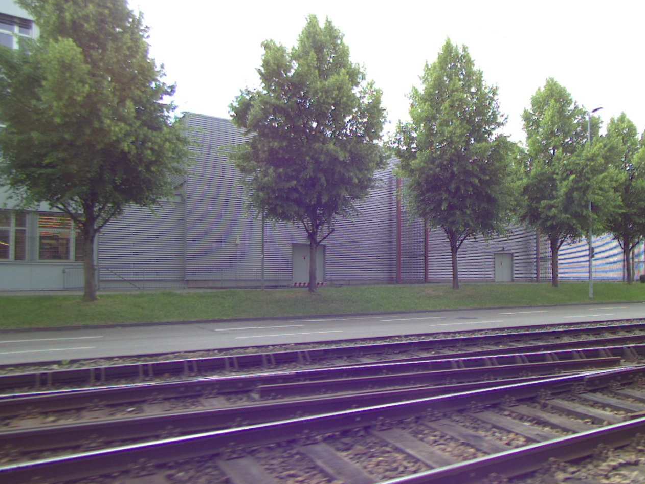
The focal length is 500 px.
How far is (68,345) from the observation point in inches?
410

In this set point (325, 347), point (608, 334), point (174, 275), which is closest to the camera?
point (325, 347)

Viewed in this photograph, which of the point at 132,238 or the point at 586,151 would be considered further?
the point at 586,151

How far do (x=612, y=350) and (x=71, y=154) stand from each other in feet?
55.0

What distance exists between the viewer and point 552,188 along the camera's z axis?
30110 mm

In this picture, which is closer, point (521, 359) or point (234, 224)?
point (521, 359)

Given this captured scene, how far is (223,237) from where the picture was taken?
28650 millimetres

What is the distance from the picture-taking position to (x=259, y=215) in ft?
80.3

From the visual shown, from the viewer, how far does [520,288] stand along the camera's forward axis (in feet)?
95.0

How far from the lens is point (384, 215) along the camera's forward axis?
34448mm

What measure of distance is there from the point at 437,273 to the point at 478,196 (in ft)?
35.7

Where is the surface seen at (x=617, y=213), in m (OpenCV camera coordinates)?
(21.82, -2.07, 36.34)

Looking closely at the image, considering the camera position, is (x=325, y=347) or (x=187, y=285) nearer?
(x=325, y=347)

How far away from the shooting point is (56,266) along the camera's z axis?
2471 cm

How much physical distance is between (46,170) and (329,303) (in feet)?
37.9

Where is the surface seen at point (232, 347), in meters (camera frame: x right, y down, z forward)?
(-1.51, 1.73, 8.57)

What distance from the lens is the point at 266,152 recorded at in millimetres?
22116

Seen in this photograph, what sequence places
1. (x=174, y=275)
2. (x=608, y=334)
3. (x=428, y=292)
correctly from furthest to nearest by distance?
(x=174, y=275) → (x=428, y=292) → (x=608, y=334)

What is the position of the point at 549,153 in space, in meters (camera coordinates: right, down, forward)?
(14.64, -5.46, 31.93)

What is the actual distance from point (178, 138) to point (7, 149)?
5.78m

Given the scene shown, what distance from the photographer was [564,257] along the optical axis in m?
44.5

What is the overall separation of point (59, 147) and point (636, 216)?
35.5 meters

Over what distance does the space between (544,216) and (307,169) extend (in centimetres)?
2087
